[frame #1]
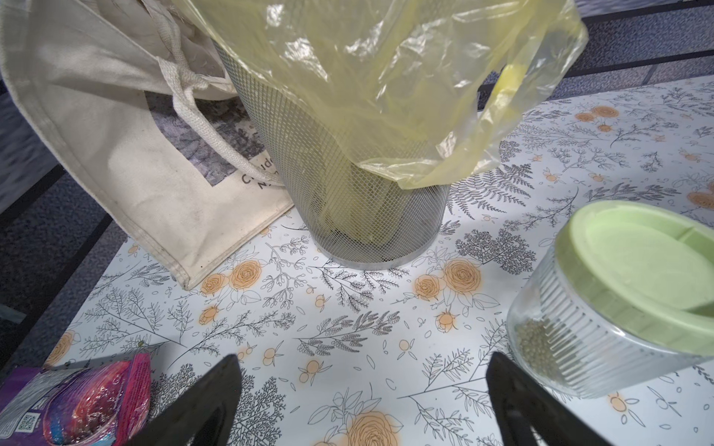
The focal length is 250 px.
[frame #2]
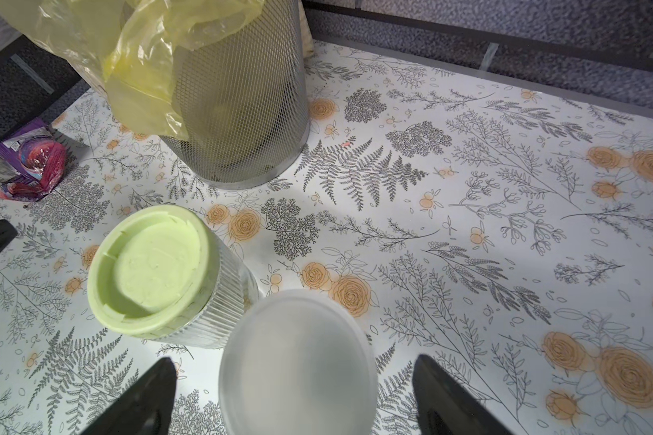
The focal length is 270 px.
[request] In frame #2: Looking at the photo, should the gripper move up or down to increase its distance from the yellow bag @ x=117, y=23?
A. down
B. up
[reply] A
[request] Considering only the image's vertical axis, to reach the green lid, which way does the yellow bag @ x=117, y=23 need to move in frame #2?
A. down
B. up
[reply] A
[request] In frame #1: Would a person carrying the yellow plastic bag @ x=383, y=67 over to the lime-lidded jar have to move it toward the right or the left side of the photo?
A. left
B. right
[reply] B
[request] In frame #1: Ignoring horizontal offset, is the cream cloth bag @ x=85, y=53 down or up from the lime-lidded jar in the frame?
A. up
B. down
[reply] A
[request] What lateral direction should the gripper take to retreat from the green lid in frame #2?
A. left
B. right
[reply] B
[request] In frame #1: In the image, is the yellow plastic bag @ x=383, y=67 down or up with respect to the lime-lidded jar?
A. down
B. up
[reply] B
